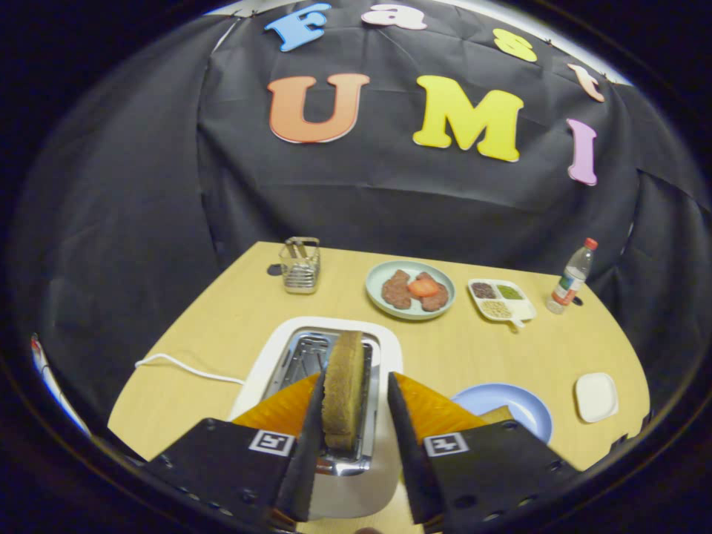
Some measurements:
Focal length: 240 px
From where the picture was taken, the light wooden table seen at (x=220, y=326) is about 407 mm away.
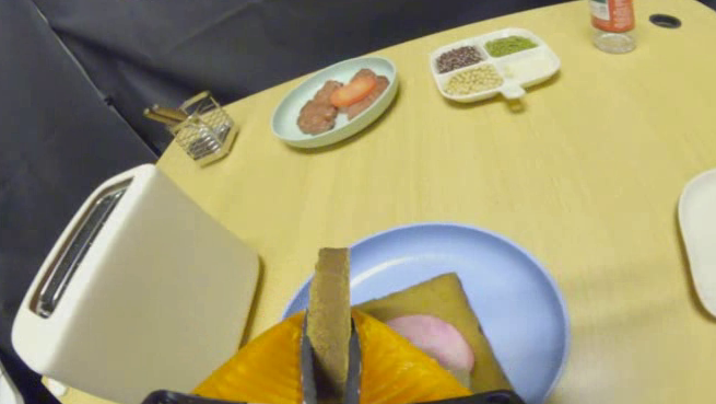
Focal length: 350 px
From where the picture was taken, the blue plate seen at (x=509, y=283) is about 220 mm away.
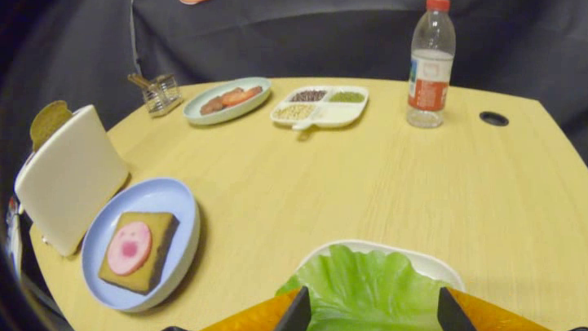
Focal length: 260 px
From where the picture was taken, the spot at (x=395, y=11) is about 539 mm away.
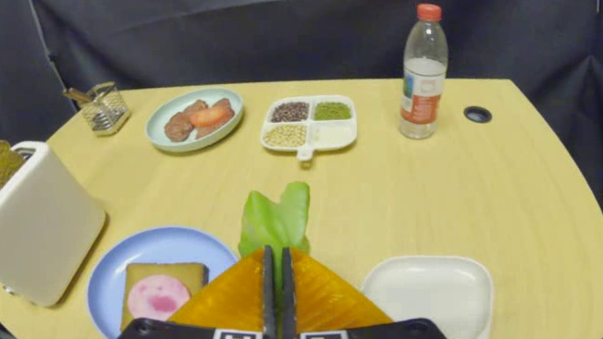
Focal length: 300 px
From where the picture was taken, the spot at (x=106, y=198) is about 433 mm away.
